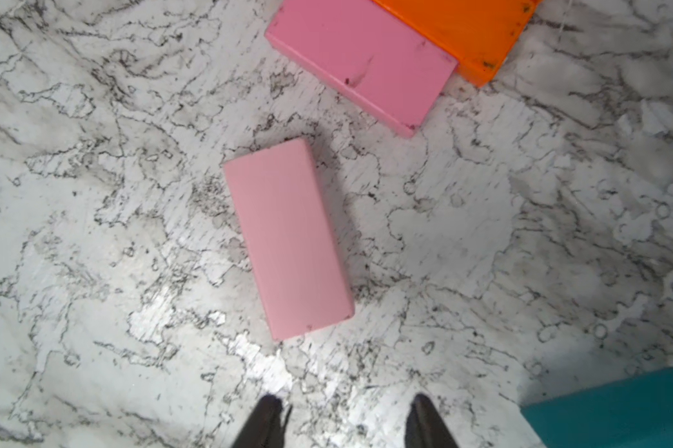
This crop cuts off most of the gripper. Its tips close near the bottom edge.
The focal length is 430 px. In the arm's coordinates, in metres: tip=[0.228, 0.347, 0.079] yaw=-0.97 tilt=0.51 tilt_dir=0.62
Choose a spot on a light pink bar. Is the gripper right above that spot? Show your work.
Light pink bar: pixel (287, 239)
Where the gripper would land: (353, 338)
Error right in the picture ≈ -0.022 m
Error up in the picture ≈ 0.035 m
Picture right, in the arm's axes = (cos(yaw), sin(yaw)) = (cos(-0.97), sin(-0.97)) = (0.565, -0.825)
Picture up, in the arm's axes = (-sin(yaw), cos(yaw)) = (0.825, 0.565)
Move = error right × picture right + error up × picture up = -0.022 × (0.565, -0.825) + 0.035 × (0.825, 0.565) = (0.016, 0.038) m
Target = tip + move = (0.228, 0.347) + (0.016, 0.038) = (0.244, 0.385) m
Length of the move = √(0.016² + 0.038²) = 0.041 m
Lined up (within 0.02 m)? 0.041 ≥ 0.02, so no
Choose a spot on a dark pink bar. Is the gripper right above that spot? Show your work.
Dark pink bar: pixel (362, 49)
Where the gripper would land: (353, 338)
Error right in the picture ≈ 0.003 m
Error up in the picture ≈ 0.095 m
Picture right, in the arm's axes = (cos(yaw), sin(yaw)) = (cos(-0.97), sin(-0.97)) = (0.565, -0.825)
Picture up, in the arm's axes = (-sin(yaw), cos(yaw)) = (0.825, 0.565)
Move = error right × picture right + error up × picture up = 0.003 × (0.565, -0.825) + 0.095 × (0.825, 0.565) = (0.080, 0.051) m
Target = tip + move = (0.228, 0.347) + (0.080, 0.051) = (0.308, 0.398) m
Length of the move = √(0.080² + 0.051²) = 0.095 m
Lined up (within 0.02 m)? 0.095 ≥ 0.02, so no
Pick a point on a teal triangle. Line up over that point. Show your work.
Teal triangle: pixel (633, 440)
Where the gripper would land: (353, 338)
Error right in the picture ≈ 0.085 m
Error up in the picture ≈ -0.019 m
Picture right, in the arm's axes = (cos(yaw), sin(yaw)) = (cos(-0.97), sin(-0.97)) = (0.565, -0.825)
Picture up, in the arm's axes = (-sin(yaw), cos(yaw)) = (0.825, 0.565)
Move = error right × picture right + error up × picture up = 0.085 × (0.565, -0.825) + (-0.019) × (0.825, 0.565) = (0.032, -0.081) m
Target = tip + move = (0.228, 0.347) + (0.032, -0.081) = (0.260, 0.266) m
Length of the move = √(0.032² + (-0.081)²) = 0.087 m
Lined up before the move (within 0.02 m)? 0.087 ≥ 0.02, so no
